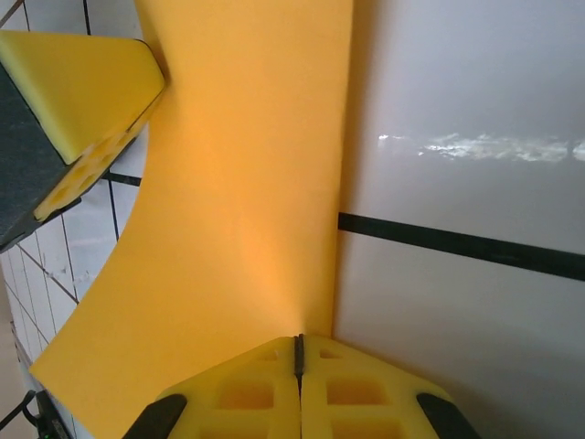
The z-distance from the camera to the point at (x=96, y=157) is 113 mm.
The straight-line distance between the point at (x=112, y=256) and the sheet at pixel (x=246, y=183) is 99 mm.
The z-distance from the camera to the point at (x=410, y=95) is 65 mm.
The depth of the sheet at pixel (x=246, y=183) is 101 mm.
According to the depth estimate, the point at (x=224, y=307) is 119 mm from the camera.
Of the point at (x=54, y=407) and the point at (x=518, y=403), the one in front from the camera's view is the point at (x=518, y=403).
